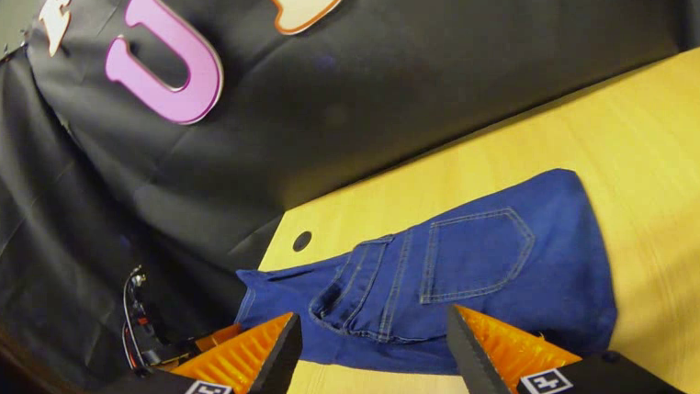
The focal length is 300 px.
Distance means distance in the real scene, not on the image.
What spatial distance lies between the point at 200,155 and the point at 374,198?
1.323 ft

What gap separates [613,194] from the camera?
238mm

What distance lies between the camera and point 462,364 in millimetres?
106

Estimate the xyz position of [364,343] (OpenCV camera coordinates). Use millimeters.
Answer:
(13, 179, 283)

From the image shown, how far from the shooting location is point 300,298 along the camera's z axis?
16.88 inches

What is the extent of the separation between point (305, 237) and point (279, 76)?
14.28 inches

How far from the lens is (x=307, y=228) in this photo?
630 mm

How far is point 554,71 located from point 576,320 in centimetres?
41.1

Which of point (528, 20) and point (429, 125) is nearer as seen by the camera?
point (528, 20)

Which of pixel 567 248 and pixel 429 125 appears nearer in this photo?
pixel 567 248

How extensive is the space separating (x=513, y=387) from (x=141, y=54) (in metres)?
0.729

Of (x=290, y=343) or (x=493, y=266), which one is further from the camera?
(x=493, y=266)

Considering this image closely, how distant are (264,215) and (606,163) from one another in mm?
714

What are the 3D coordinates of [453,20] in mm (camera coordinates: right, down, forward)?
(143, -287, 332)

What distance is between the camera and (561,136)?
1.131 ft

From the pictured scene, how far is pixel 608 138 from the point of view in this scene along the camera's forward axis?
0.280 meters

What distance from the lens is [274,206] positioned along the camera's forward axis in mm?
688

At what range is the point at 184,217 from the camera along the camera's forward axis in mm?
774

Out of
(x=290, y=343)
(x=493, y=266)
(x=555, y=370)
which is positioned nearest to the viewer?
(x=555, y=370)

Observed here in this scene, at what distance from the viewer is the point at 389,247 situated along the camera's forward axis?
36.8cm

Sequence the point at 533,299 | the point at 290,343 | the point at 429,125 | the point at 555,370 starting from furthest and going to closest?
the point at 429,125, the point at 533,299, the point at 290,343, the point at 555,370

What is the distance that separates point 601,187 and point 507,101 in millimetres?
228

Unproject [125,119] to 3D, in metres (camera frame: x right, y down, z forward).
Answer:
(-0.577, -0.214, 0.562)
